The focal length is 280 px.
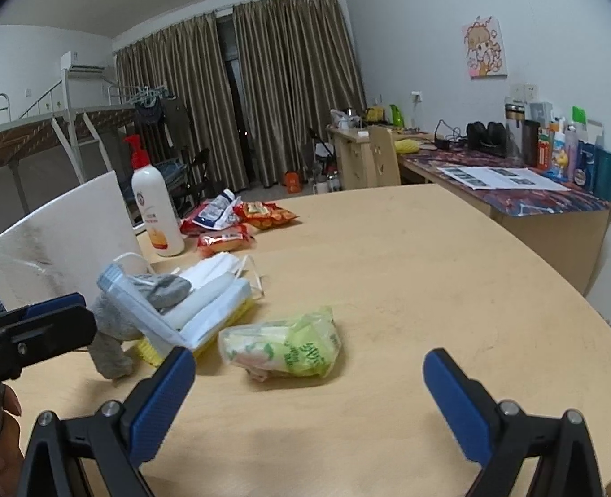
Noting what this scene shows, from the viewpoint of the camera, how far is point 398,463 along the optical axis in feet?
0.350

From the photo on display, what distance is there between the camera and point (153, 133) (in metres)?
3.126

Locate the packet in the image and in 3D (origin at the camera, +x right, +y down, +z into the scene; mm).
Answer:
[284,346], at (-13, 57, 154)

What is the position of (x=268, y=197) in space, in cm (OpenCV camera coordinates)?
(-42.2, -58.9, 313.8)

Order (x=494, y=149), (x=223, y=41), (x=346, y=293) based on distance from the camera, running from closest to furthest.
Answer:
1. (x=346, y=293)
2. (x=494, y=149)
3. (x=223, y=41)

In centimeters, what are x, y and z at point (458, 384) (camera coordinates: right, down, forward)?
(5.2, 4.5, 7.4)

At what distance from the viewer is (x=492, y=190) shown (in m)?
0.454

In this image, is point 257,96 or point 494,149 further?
point 257,96

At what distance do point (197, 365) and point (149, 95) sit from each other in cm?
310.2

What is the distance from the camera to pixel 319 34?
2.666 metres

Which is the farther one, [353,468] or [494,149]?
[494,149]

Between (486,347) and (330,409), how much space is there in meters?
0.124

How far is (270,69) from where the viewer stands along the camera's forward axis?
2.851 meters

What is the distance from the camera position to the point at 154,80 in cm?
277.5

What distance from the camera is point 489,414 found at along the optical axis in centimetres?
5.7

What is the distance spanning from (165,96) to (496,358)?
3712 mm

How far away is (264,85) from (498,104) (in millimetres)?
2841

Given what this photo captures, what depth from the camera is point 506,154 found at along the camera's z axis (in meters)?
0.736
